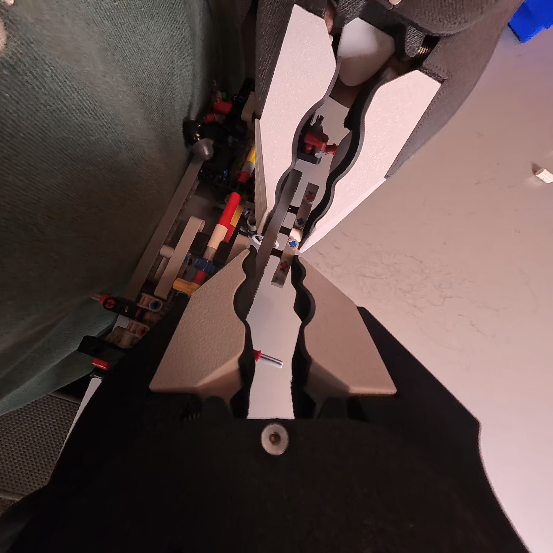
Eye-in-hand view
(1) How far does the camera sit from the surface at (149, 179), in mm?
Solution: approx. 122 mm
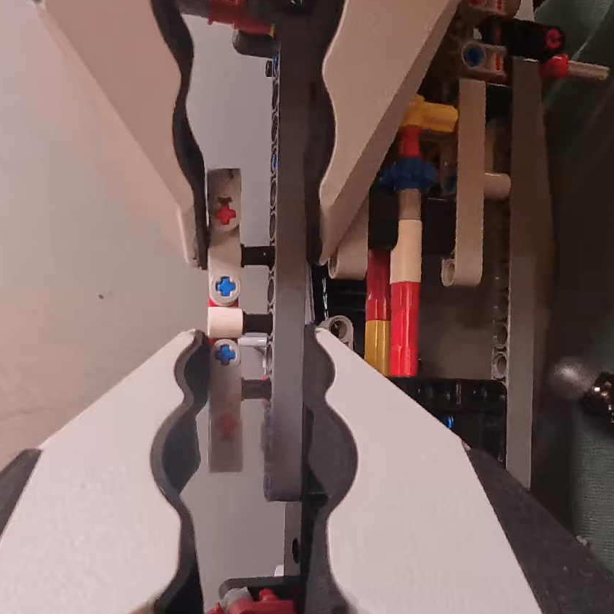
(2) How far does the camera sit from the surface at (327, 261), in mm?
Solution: approx. 155 mm
